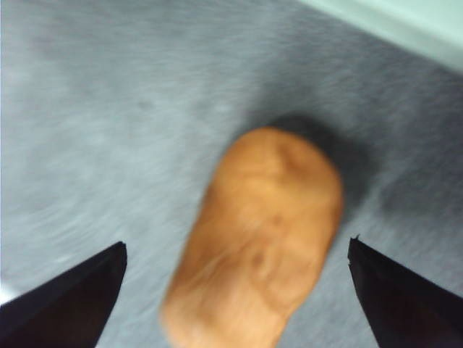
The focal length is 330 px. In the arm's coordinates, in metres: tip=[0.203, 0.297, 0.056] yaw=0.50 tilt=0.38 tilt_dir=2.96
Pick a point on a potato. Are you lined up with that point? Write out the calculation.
Potato: at (262, 233)
Going straight down, the gripper lands at: (239, 251)
Error right in the image ≈ 0.011 m
Error up in the image ≈ 0.011 m
Image right, in the arm's axes = (cos(yaw), sin(yaw)) = (cos(0.50), sin(0.50)) = (0.878, 0.479)
Image up, in the arm's axes = (-sin(yaw), cos(yaw)) = (-0.479, 0.878)
Move = error right · image right + error up · image up = 0.011 · (0.878, 0.479) + 0.011 · (-0.479, 0.878) = (0.004, 0.015) m
Goal = tip + move = (0.203, 0.297) + (0.004, 0.015) = (0.207, 0.312) m
Distance to move = √(0.004² + 0.015²) = 0.016 m
Lined up (within 0.02 m)? 0.016 < 0.02, so yes
